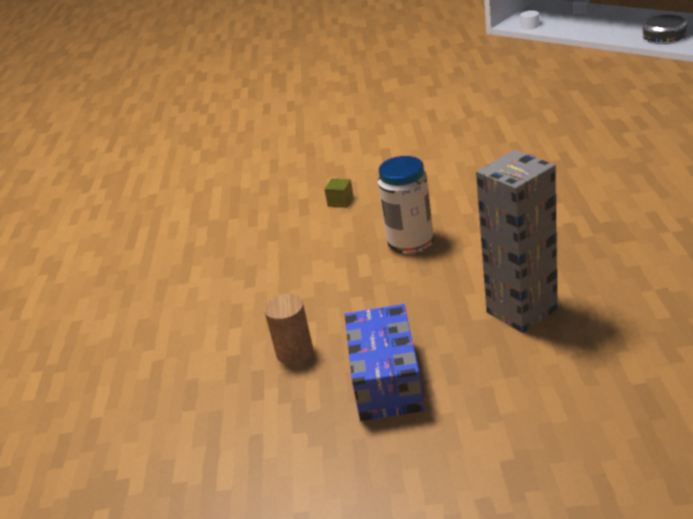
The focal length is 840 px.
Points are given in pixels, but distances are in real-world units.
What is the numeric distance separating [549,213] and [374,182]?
49.6 cm

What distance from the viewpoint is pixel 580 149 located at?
4.741 feet

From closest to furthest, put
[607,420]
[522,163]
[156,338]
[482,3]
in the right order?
[607,420] → [522,163] → [156,338] → [482,3]

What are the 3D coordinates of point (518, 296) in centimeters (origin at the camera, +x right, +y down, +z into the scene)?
(21.4, 4.7, 104.8)

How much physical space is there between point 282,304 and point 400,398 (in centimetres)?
20.5

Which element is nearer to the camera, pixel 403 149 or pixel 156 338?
pixel 156 338

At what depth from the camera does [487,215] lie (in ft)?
3.355

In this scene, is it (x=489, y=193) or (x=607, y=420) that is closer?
(x=607, y=420)

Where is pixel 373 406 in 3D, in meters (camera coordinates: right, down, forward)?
(0.031, 0.171, 0.981)

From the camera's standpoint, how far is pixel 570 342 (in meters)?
1.051

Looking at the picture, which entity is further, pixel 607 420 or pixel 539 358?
pixel 539 358

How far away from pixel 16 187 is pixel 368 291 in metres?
0.847

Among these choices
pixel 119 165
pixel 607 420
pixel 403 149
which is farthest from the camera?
pixel 119 165

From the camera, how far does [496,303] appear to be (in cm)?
109.3

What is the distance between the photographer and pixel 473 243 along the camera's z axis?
1261 mm

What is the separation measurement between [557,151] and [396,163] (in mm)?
375

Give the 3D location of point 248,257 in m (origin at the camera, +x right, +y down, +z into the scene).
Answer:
(-0.154, -0.003, 1.325)

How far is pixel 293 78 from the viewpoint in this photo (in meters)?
1.915

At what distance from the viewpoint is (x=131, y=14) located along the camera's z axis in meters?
2.537

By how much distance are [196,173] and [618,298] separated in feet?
2.743

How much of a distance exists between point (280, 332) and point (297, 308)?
37 millimetres

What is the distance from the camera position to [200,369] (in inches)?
44.01

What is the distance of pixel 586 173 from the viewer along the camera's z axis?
1378mm
